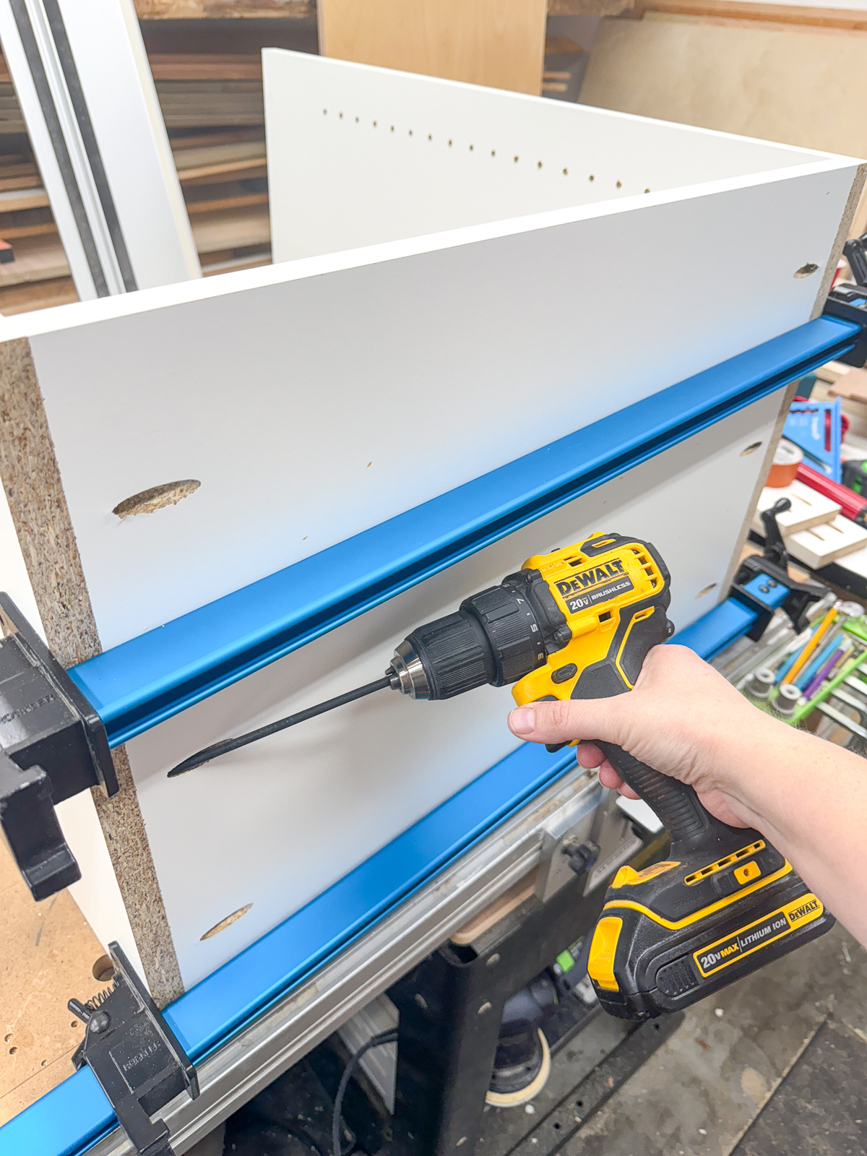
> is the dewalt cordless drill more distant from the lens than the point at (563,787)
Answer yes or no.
No
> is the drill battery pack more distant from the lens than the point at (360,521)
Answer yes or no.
Yes
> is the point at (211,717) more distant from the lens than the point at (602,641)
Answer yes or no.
No
